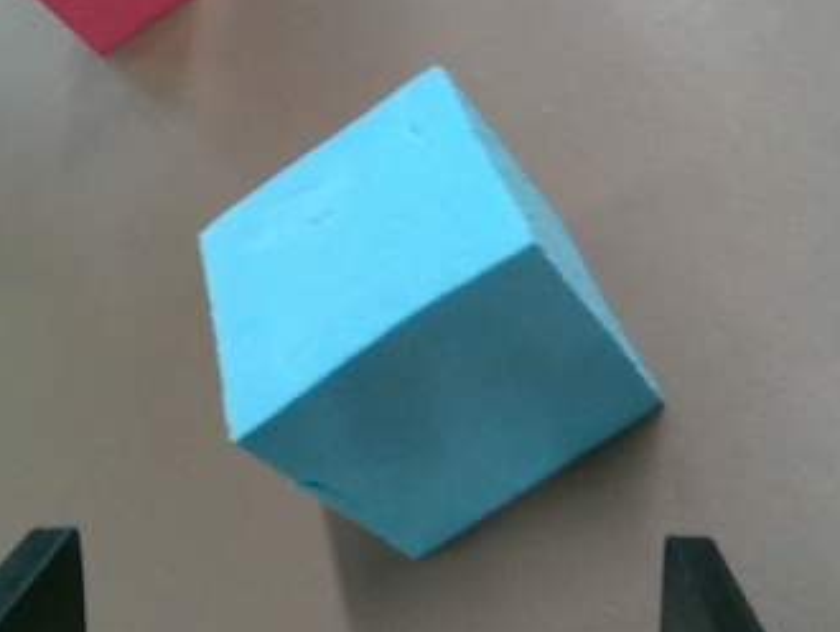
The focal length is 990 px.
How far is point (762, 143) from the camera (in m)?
0.226
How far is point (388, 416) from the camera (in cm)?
17.3
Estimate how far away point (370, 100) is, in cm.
31.3
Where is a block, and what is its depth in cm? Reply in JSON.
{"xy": [426, 352], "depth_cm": 16.7}
